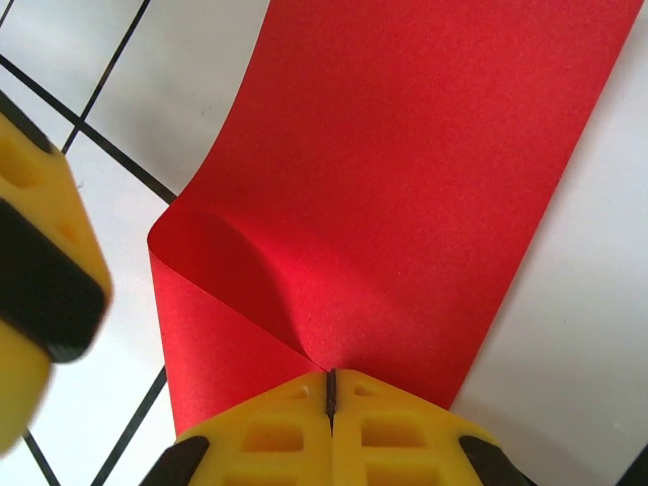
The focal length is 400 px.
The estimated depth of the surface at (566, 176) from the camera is 3.3 in.
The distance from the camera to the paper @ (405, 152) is 3.9 in.
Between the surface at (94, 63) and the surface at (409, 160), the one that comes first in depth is the surface at (409, 160).
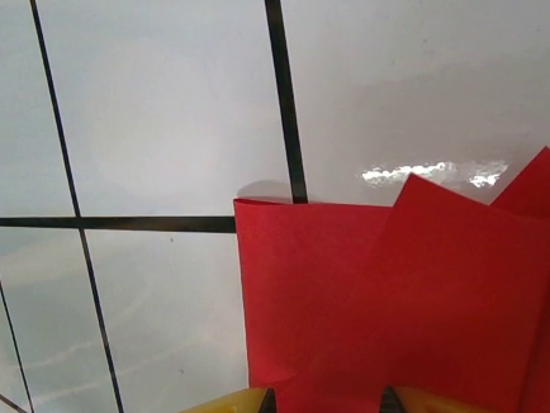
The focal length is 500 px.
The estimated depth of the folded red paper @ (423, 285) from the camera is 3.1 in.
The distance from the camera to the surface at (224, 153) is 4.3 in.
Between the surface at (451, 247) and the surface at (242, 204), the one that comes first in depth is the surface at (451, 247).
